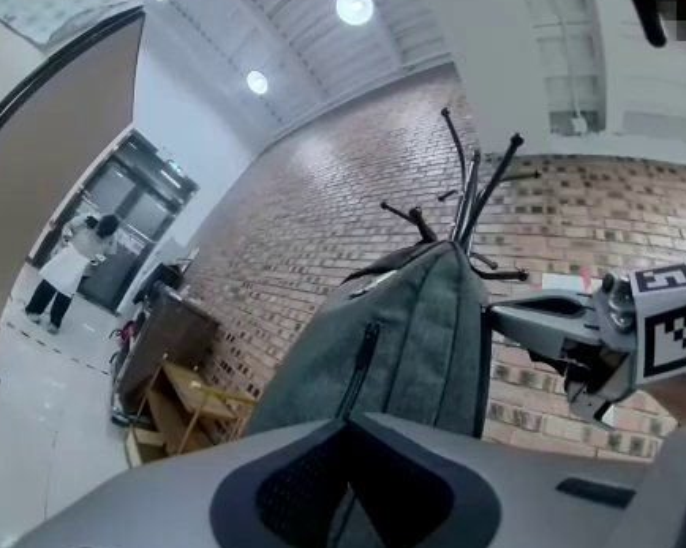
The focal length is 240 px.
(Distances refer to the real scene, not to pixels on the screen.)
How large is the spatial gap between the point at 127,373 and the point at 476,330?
1967 millimetres

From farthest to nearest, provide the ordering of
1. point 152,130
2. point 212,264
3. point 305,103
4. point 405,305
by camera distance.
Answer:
point 305,103 > point 152,130 > point 212,264 > point 405,305

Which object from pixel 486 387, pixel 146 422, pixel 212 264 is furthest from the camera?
pixel 212 264

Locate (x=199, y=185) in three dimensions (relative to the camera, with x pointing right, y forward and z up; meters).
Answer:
(-2.623, 3.972, 1.692)

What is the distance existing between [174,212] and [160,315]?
336.7 centimetres

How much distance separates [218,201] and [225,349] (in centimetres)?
372.3

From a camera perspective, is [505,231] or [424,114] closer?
[505,231]

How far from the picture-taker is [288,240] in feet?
6.04

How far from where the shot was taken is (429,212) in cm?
119.4

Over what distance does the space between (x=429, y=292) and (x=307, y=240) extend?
5.020 feet

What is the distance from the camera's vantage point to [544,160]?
971 mm

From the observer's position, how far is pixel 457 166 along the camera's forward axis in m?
1.29

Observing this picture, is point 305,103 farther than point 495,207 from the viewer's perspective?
Yes

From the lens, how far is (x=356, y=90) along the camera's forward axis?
11.992 feet

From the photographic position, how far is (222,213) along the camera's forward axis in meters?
3.81

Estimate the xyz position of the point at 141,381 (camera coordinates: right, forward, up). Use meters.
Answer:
(-1.391, 1.240, -0.699)

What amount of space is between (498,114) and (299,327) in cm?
151.9

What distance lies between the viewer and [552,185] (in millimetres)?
874

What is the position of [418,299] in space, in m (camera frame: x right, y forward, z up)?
(0.070, 0.216, -0.023)

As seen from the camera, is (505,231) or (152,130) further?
(152,130)

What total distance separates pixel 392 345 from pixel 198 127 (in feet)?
17.45

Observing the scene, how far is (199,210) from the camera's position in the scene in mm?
4023

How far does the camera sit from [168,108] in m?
3.31
